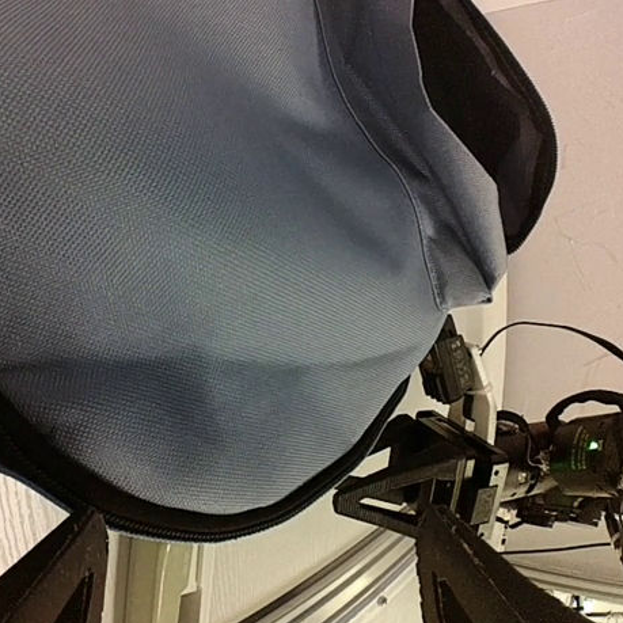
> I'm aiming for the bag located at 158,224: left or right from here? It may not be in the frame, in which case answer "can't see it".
left
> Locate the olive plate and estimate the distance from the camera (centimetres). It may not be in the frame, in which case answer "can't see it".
can't see it
